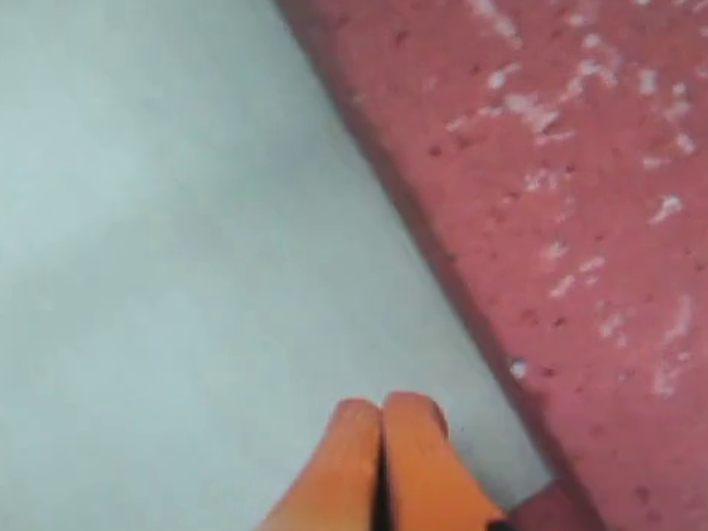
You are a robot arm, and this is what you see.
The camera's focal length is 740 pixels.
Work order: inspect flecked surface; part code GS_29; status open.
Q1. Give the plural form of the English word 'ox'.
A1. Oxen

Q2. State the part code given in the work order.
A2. The part code is GS_29.

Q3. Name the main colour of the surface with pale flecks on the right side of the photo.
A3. Red

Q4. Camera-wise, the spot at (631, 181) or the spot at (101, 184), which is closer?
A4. spot at (631, 181)

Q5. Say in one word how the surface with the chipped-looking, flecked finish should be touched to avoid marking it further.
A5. Gently

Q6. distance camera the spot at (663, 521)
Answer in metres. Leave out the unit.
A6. 0.110

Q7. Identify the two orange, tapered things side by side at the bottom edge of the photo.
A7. Gripper fingertips

